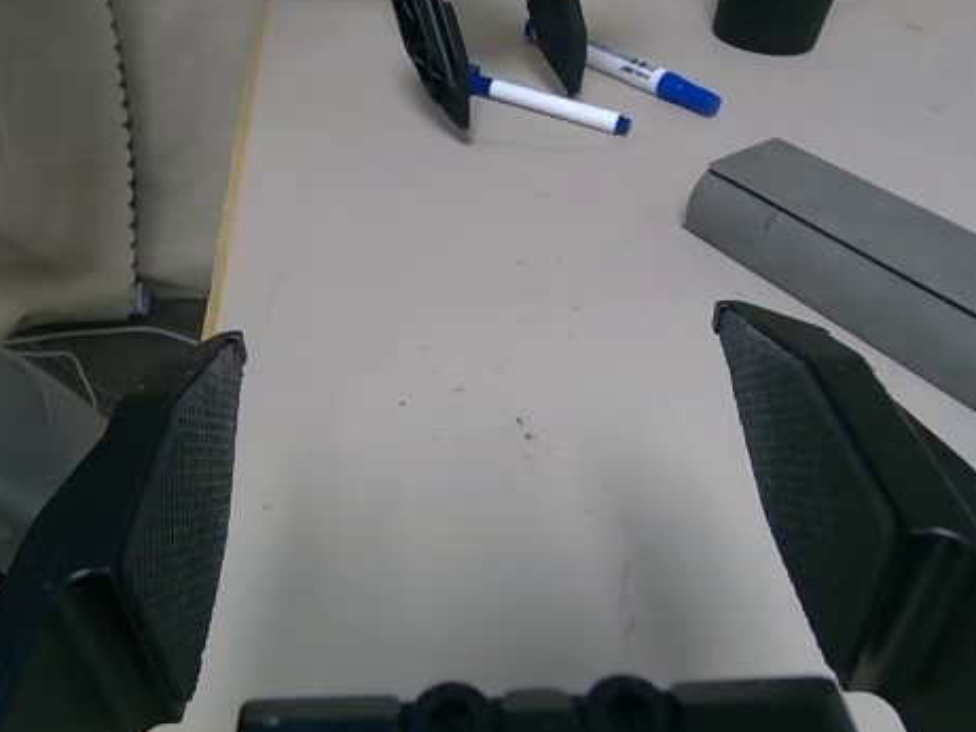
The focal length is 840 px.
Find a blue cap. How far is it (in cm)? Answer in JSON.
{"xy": [674, 89], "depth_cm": 41.6}
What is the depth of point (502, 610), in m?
0.190
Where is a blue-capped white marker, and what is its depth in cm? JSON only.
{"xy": [612, 62], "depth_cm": 43.9}
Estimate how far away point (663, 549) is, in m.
0.206
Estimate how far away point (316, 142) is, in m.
0.363
